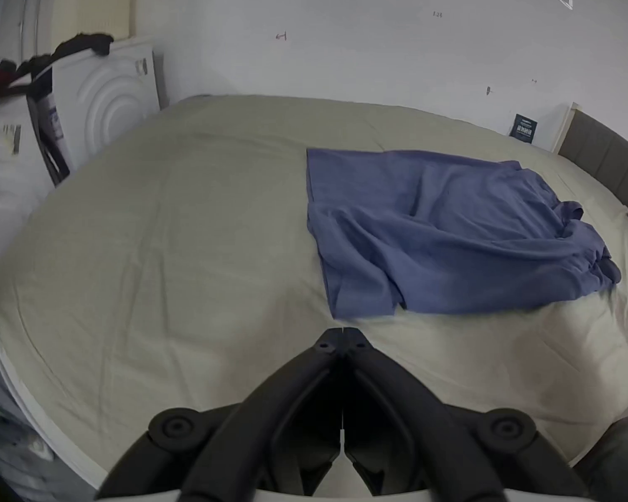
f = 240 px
The distance from the camera to point [411, 349] is 7 in.
Looking at point [235, 203] and point [504, 102], what sits nearer the lens is point [235, 203].
Along the camera's viewing axis, point [276, 160] is 14 in out.
The actual distance between point [504, 102] and point [276, 160] is close to 47 in.
From the lens, point [177, 92] is about 36 in away.
The range from the camera to point [488, 95] is 29 in.
Looking through the camera, point [190, 314] is about 8 in away.
